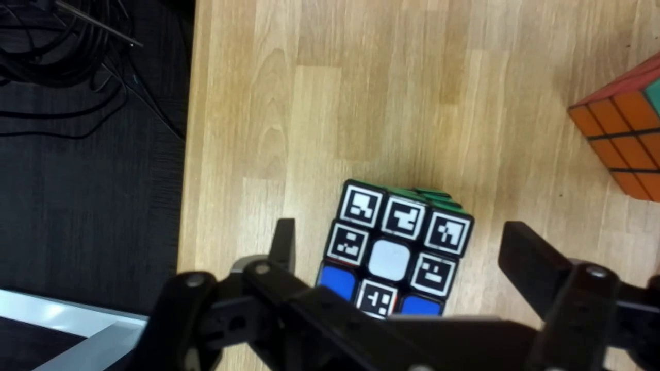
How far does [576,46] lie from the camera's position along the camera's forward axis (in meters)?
0.19

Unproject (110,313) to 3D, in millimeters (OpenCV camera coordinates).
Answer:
(-588, 338, 1014)

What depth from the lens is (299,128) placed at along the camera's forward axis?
210 millimetres

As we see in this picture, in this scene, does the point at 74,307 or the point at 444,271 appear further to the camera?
the point at 74,307

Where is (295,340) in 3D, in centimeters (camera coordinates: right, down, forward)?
(-0.9, 3.9, 9.6)

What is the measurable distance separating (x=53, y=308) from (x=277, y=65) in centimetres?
117.9

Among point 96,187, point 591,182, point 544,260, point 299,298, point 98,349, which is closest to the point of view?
point 299,298

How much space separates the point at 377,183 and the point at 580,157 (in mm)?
103

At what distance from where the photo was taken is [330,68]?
0.20 m

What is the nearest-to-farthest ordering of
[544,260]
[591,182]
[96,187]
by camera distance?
[544,260], [591,182], [96,187]

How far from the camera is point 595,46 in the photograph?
18.6 cm

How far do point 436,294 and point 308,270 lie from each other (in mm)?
93

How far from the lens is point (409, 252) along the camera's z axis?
0.456 feet

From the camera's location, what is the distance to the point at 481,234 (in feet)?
0.66

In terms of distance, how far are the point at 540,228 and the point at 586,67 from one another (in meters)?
0.08

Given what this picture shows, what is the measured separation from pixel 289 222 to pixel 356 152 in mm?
73

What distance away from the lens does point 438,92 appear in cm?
19.8

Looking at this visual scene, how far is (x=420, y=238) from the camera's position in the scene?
13.8 cm

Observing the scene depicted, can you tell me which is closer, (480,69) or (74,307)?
(480,69)

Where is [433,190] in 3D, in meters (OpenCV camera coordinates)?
(0.055, 0.002, 0.202)

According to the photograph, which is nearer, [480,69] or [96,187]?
[480,69]

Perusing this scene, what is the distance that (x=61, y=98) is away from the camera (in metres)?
1.01

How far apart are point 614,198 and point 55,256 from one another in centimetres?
126.5
